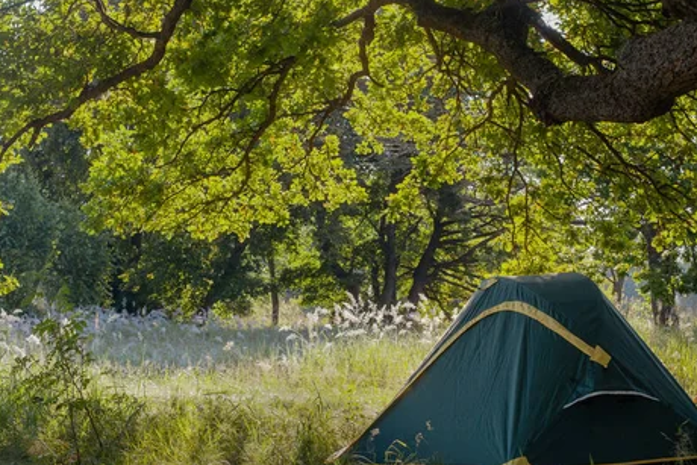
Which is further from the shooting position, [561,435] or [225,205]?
[225,205]

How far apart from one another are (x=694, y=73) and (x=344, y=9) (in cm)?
358

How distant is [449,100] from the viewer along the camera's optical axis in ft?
32.9

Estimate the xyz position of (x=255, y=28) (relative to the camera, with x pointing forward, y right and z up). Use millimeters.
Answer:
(6078, -646, 1422)

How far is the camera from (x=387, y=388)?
8396mm

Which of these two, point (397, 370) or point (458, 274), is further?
point (458, 274)

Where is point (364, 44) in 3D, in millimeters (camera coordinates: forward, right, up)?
(8028, 149, 1737)

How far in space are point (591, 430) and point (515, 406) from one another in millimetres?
547

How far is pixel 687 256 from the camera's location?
8.20 m

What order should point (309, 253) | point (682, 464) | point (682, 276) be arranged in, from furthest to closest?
1. point (309, 253)
2. point (682, 276)
3. point (682, 464)

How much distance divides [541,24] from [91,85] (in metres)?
3.49

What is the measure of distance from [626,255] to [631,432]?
5236 mm

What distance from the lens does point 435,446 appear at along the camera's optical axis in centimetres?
615

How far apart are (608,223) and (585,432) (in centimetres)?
327

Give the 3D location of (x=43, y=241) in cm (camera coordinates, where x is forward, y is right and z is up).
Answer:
(1918, -667, -20)

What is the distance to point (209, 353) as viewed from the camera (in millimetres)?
11315

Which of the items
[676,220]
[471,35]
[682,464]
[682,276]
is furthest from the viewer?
[682,276]

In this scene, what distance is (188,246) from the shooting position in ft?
65.2

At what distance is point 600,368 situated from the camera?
5.90 m

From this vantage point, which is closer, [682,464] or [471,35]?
[682,464]

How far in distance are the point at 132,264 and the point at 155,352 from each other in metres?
10.8

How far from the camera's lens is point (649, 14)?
6981 millimetres

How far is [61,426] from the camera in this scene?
6.54 meters
